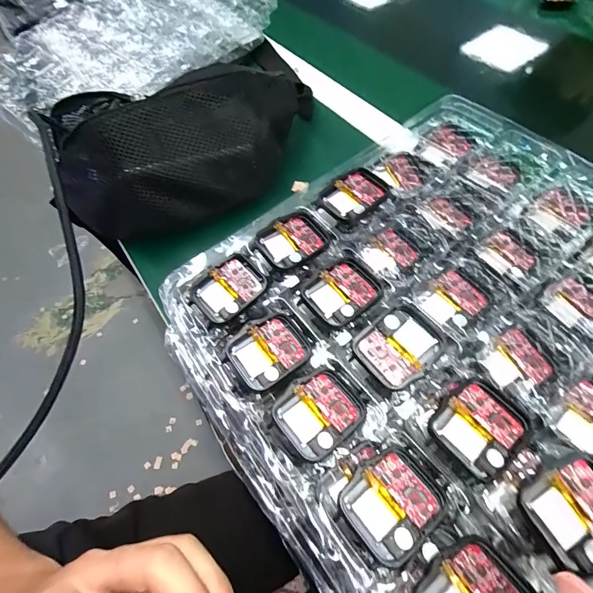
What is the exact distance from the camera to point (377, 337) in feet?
0.678

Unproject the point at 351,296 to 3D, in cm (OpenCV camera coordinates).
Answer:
(3.3, 0.0, 22.2)

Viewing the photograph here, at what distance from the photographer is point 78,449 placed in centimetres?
103.1

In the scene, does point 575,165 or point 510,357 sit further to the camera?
point 575,165

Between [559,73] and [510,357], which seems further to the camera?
[559,73]

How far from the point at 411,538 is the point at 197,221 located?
31.3 cm

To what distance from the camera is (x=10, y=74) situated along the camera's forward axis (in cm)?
49.2

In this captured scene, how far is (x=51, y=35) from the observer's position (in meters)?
0.524

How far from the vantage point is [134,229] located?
363 millimetres

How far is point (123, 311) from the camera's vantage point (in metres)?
1.176

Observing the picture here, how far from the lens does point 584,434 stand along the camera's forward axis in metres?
0.185

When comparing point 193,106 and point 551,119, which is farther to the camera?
point 551,119

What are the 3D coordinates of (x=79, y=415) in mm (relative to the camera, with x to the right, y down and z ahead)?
(-629, 345, 1065)

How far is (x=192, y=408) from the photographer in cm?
99.8

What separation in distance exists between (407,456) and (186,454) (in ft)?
2.990

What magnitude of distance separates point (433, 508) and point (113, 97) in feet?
1.314

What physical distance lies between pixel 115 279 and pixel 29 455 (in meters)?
0.570

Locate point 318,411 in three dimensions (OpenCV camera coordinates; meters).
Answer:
(0.012, 0.061, 0.195)

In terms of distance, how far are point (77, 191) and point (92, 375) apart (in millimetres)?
901

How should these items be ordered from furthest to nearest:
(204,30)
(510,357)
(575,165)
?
(204,30) > (575,165) > (510,357)

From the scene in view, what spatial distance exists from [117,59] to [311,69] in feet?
0.827

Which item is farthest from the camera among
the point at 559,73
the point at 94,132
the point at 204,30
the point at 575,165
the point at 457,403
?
the point at 559,73

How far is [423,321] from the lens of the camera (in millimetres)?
204
